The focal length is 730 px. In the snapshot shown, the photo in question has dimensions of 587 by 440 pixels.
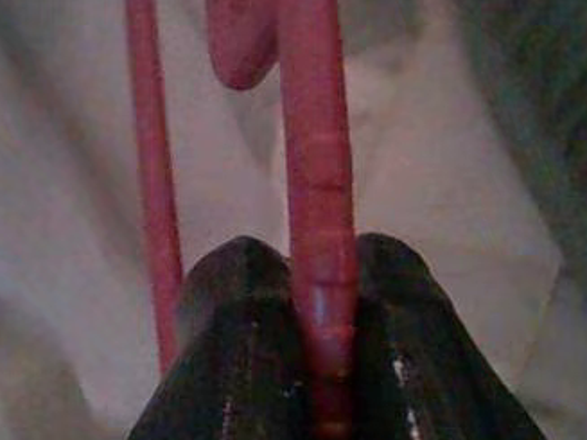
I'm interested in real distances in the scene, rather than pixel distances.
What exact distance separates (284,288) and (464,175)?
30.99 inches

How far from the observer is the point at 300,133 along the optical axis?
0.242 ft

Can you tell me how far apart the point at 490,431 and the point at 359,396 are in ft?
0.04

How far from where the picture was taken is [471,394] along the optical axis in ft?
0.21

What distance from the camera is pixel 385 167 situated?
0.84m

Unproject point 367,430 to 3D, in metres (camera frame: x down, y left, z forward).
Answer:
(0.019, -0.007, 0.068)

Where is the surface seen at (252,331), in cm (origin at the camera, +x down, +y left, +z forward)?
(1.0, 0.4, 6.8)

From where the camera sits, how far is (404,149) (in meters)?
0.85

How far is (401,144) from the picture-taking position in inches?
33.55

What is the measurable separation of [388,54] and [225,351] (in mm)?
861

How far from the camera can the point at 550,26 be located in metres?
0.47

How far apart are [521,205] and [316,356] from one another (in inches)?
31.03

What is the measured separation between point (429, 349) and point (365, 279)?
0.037ft

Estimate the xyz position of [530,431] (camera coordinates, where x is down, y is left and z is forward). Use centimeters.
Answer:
(1.9, -2.1, 6.7)

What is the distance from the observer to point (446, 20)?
2.951ft

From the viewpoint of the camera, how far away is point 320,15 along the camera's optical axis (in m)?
0.07

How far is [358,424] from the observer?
7.0 cm
